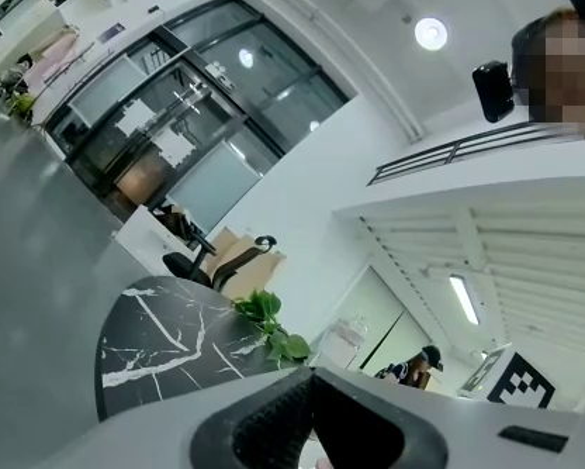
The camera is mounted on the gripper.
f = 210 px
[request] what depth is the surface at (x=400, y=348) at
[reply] 4.37 m
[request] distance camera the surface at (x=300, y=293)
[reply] 3.39 m
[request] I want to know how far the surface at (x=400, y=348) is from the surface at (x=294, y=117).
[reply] 5.67 m
